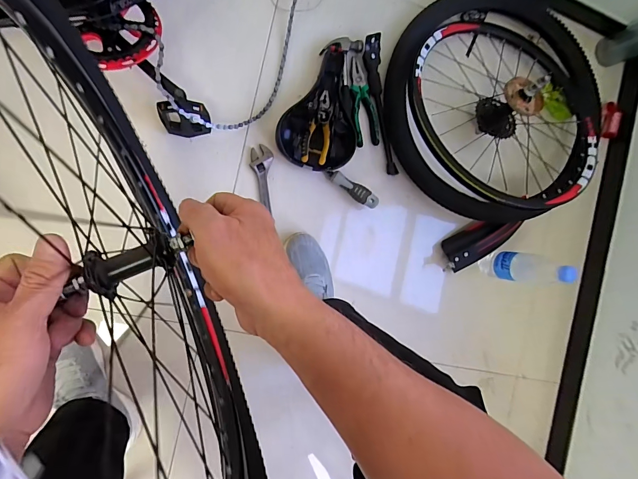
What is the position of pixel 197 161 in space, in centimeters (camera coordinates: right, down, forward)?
(-24.8, -15.8, 70.7)

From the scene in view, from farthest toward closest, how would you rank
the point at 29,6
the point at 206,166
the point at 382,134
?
1. the point at 382,134
2. the point at 206,166
3. the point at 29,6

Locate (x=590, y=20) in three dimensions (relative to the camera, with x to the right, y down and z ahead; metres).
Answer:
(0.683, -0.556, 0.977)

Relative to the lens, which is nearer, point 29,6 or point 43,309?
point 43,309

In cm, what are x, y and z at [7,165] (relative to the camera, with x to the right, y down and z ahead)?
(-63.7, -15.1, 67.9)

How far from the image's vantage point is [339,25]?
767 mm

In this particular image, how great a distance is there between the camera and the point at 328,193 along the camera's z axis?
77.2cm

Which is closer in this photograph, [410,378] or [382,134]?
[410,378]

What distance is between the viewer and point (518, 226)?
91.7 cm

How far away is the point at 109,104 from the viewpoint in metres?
0.41

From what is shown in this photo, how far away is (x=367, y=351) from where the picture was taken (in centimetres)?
23.7

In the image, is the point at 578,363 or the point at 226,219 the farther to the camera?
the point at 578,363

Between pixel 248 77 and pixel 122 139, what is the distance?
37.3 centimetres

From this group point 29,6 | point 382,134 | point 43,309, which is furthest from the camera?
point 382,134

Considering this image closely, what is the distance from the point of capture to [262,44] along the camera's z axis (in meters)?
0.73

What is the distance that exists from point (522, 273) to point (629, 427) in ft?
1.37

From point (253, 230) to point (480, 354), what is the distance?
0.86 meters

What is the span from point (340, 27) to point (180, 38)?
1.085 ft

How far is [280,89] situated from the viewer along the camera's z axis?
741 millimetres

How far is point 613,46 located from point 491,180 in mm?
596

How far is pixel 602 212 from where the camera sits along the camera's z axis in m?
1.01

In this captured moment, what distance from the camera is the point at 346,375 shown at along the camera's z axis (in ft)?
0.77

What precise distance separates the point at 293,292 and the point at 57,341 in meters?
0.19
